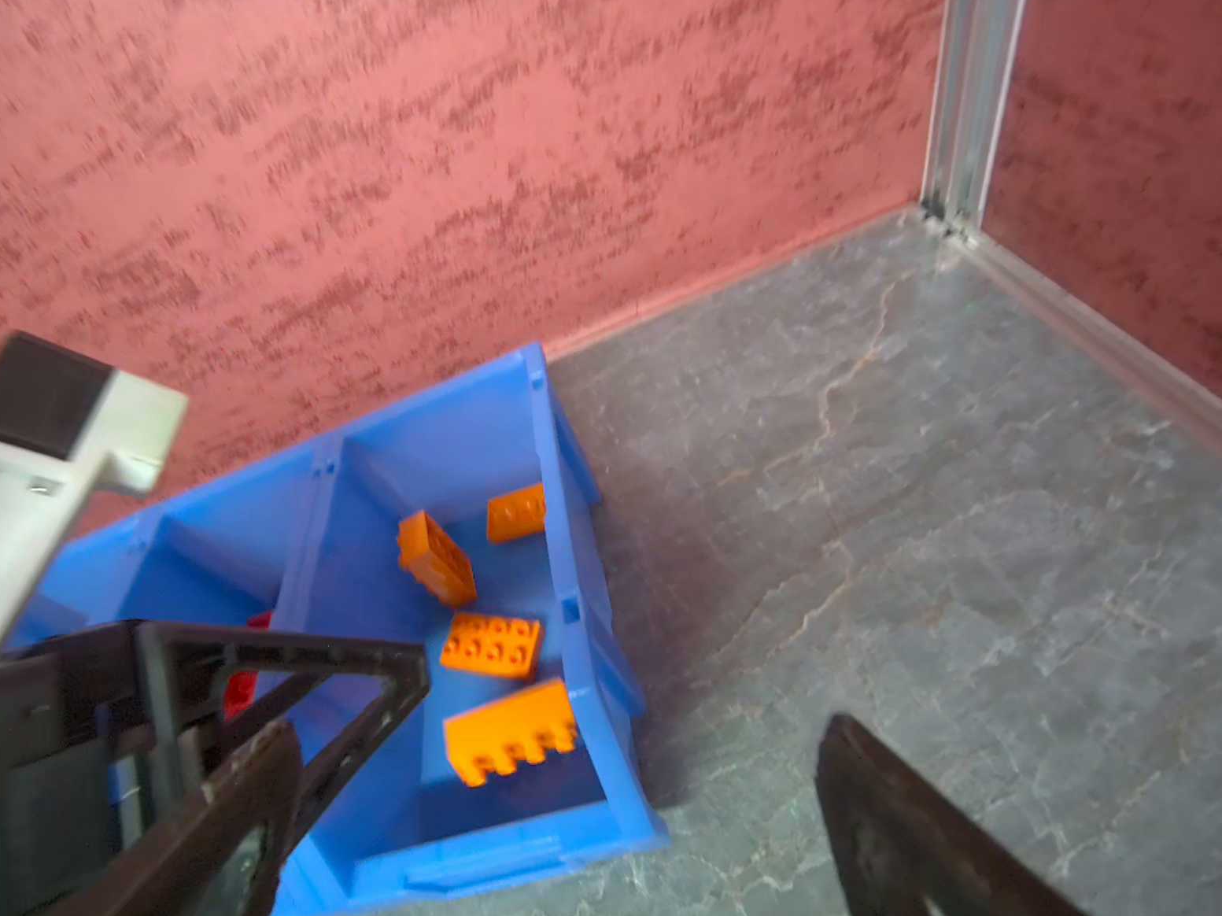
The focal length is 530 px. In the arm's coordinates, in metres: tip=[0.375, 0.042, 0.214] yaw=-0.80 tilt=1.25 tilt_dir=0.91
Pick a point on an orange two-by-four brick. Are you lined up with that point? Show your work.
Orange two-by-four brick: at (506, 734)
Going straight down, the gripper lands at: (728, 889)
Gap right in the image ≈ -0.095 m
Gap up in the image ≈ 0.063 m
Image right, in the arm's axes = (cos(yaw), sin(yaw)) = (cos(-0.80), sin(-0.80)) = (0.697, -0.717)
Image up, in the arm's axes = (-sin(yaw), cos(yaw)) = (0.717, 0.697)
Move = gap right × image right + gap up × image up = -0.095 × (0.697, -0.717) + 0.063 × (0.717, 0.697) = (-0.021, 0.112) m
Target = tip + move = (0.375, 0.042) + (-0.021, 0.112) = (0.354, 0.154) m
Distance to move = √((-0.021)² + 0.112²) = 0.114 m
Lined up (within 0.02 m)? 0.114 ≥ 0.02, so no
